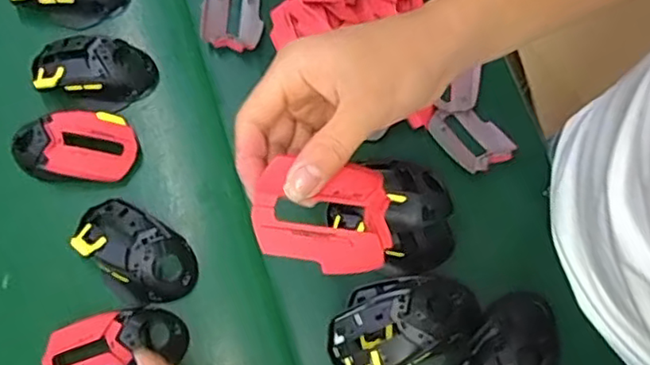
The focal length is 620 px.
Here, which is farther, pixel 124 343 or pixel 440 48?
pixel 124 343

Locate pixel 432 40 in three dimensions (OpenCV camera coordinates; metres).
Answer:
(0.056, -0.075, 0.333)

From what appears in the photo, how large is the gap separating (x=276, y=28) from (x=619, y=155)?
34.7 cm

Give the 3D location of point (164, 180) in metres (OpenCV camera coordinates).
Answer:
(-0.154, -0.001, 0.595)

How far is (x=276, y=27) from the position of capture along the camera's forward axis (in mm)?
619

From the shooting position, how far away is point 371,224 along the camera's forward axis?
344mm

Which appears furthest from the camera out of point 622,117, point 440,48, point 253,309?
point 253,309

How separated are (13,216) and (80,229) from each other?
0.212ft

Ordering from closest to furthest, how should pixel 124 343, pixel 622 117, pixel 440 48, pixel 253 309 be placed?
pixel 440 48, pixel 622 117, pixel 124 343, pixel 253 309

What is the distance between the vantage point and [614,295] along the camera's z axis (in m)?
0.452

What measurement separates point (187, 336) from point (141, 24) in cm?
32.0

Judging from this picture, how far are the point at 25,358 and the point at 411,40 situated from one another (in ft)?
1.433

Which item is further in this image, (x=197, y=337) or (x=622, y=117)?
(x=197, y=337)

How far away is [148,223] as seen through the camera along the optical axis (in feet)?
1.833

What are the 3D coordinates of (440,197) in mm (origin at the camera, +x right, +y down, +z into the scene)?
(103, 14, 558)

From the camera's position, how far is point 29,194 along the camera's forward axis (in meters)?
0.582

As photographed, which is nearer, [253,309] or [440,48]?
[440,48]

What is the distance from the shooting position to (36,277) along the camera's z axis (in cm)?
56.2

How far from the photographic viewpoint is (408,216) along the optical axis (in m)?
0.540

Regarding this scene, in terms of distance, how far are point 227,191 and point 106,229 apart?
11.7 centimetres

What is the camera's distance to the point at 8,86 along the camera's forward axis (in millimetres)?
635

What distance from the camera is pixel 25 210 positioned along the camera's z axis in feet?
1.891

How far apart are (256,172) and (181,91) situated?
12.89 inches
